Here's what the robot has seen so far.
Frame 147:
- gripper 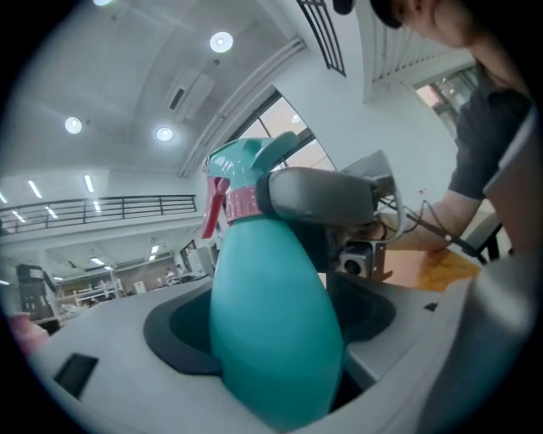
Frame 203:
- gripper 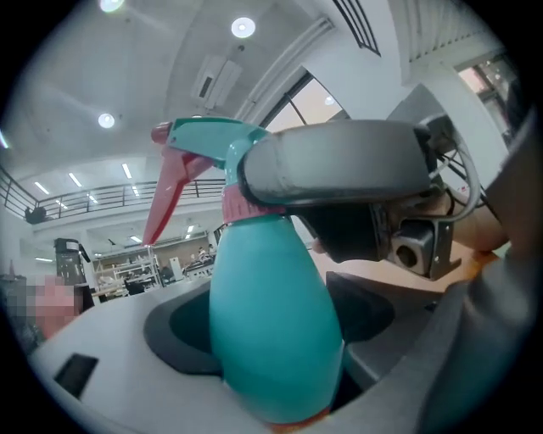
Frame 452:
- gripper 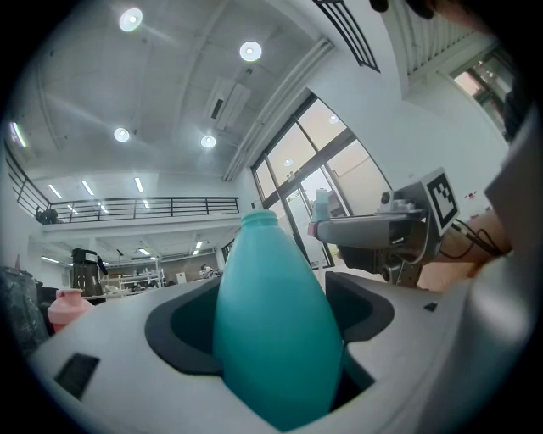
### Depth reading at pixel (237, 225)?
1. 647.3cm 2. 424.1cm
2. 424.1cm

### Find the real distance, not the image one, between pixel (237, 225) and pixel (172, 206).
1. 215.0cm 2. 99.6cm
1. 215.0cm

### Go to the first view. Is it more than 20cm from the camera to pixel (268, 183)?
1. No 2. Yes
1. No

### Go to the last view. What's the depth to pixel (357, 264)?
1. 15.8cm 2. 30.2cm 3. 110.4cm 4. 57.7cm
1. 15.8cm

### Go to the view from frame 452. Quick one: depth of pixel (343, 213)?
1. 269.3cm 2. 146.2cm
1. 269.3cm

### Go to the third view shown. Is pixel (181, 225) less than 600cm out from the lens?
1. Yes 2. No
1. Yes

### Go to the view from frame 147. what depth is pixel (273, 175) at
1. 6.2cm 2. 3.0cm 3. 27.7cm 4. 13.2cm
1. 6.2cm

